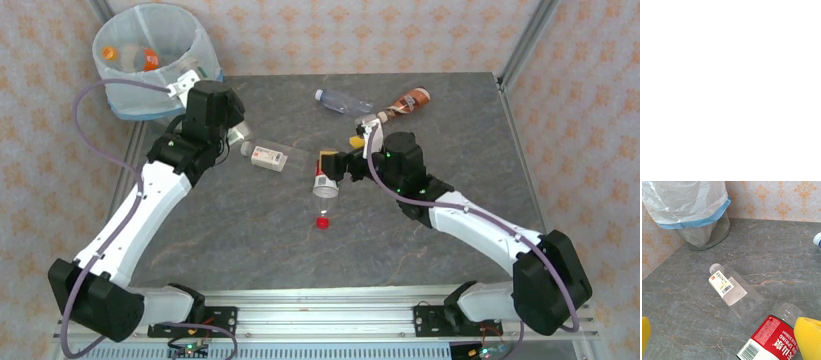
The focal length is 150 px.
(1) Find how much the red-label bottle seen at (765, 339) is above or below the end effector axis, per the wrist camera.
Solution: You need 12.4 cm down.
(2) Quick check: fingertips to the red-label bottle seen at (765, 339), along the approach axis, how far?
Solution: Approx. 8.6 cm.
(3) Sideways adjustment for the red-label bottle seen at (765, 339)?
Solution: Around 6.7 cm right.
